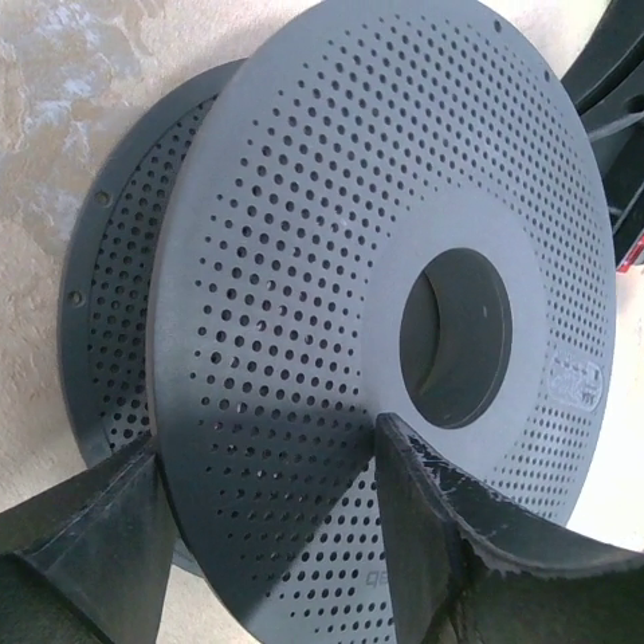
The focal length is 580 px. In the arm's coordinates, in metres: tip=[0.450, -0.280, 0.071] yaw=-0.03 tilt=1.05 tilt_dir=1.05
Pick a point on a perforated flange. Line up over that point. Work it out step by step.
Perforated flange: pixel (109, 267)
Spot straight below the gripper: (283, 424)
Offset right in the image ≈ -0.027 m
Offset up in the image ≈ 0.044 m
Image right, in the arm's axes = (cos(yaw), sin(yaw)) = (cos(-0.03), sin(-0.03)) = (1.000, -0.030)
Image up, in the arm's axes = (-sin(yaw), cos(yaw)) = (0.030, 1.000)
Move = offset right × image right + offset up × image up = -0.027 × (1.000, -0.030) + 0.044 × (0.030, 1.000) = (-0.026, 0.045) m
New position = tip + move = (0.450, -0.280) + (-0.026, 0.045) = (0.424, -0.235) m
Distance to move = √((-0.026)² + 0.045²) = 0.052 m
Already lined up (within 0.02 m)? 0.052 ≥ 0.02, so no
